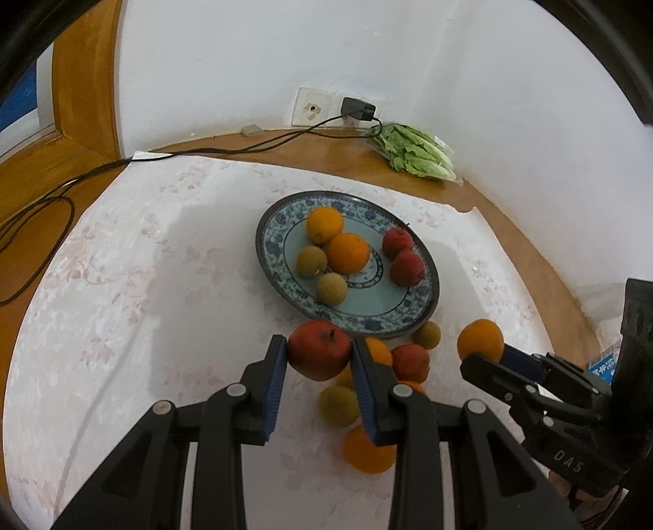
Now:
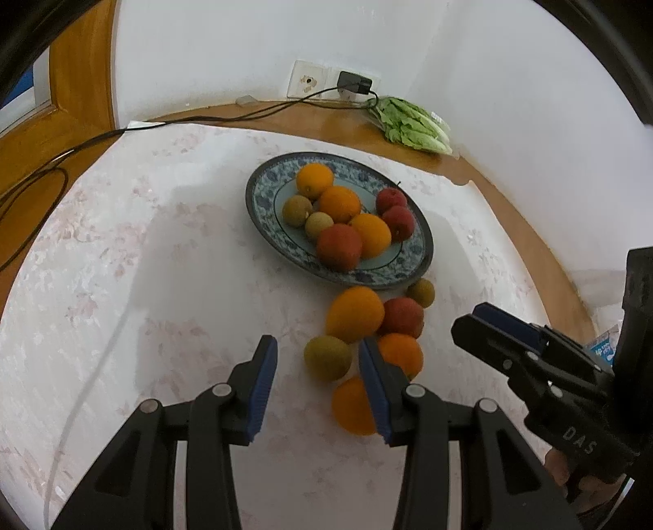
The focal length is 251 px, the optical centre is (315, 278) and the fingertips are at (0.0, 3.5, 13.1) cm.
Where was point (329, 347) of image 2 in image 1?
[340, 395]
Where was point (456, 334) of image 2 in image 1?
[465, 371]
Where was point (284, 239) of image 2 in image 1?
[295, 288]
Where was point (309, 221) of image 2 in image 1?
[322, 274]
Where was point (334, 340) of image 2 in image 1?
[345, 390]
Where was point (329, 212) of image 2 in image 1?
[340, 261]
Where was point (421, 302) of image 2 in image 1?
[428, 345]
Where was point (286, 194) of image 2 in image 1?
[296, 239]
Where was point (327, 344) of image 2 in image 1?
[339, 393]
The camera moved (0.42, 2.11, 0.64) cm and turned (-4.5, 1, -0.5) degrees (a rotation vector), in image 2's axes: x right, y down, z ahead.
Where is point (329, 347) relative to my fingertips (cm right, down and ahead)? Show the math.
In image 1: (340, 395)
Lens distortion: too large to triangulate
Depth ≈ 13.0 cm
Right of the camera = (x - centre x) × depth / focal length = (329 - 315) × 13.0 / 251 = 0.7 cm
Down from the camera = (y - centre y) × depth / focal length = (347 - 278) × 13.0 / 251 = 3.6 cm
Offset = (right, down, depth) - fingertips = (0.7, 3.6, 13.0) - (0.0, 3.5, 13.1) = (0.7, 0.1, -0.1) cm
Is that point where the fingertips would close? yes
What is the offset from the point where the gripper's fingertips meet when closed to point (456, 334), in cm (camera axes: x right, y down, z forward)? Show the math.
In image 1: (465, 371)
Lens distortion: too large to triangulate
Depth ≈ 11.9 cm
Right of the camera ≈ 7.7 cm
Down from the camera ≈ 3.0 cm
Offset = (right, down, depth) - fingertips = (7.7, 3.0, 11.9) - (0.0, 3.5, 13.1) = (7.7, -0.5, -1.2) cm
Is that point where the fingertips would close? no
